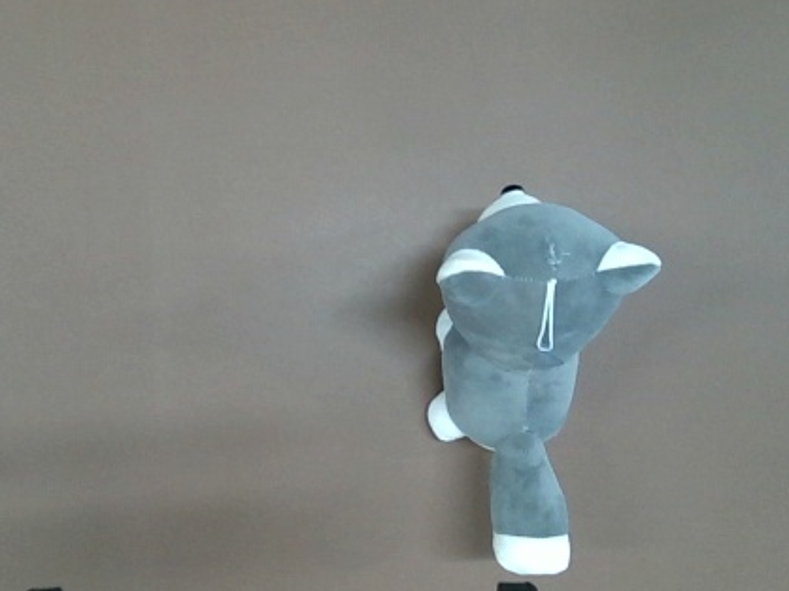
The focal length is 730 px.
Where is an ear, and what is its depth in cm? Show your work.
Pixel: (625, 267)
Opposite edges: (606, 287), (646, 247)
Size in pixels = √((646 − 606)² + (287 − 247)²) = 57 px
Actual size ≈ 3.4 cm
Distance = focal length × actual size ÷ size in pixels = 730 × 3.4 ÷ 57 = 43.5 cm
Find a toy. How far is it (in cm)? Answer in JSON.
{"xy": [535, 276], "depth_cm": 45.3}
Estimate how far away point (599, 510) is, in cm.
61.5
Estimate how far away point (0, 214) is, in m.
0.599
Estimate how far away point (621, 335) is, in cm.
61.4
